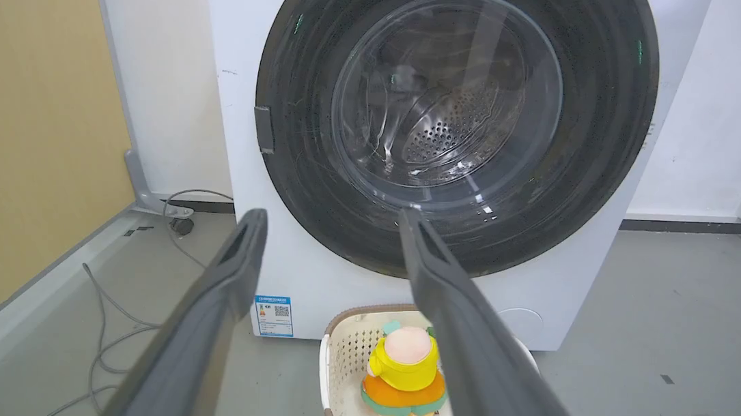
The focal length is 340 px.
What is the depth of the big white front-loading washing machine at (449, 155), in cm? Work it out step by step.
Actual size ≈ 60.2 cm
Opposite edges: (228, 155), (648, 155)
Size in pixels = 648 - 228 = 420 px
Distance = focal length × actual size / size in pixels = 340 × 60.2 / 420 = 48.7 cm
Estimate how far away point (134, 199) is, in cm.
110.8
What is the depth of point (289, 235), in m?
0.562
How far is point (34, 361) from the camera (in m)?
0.667
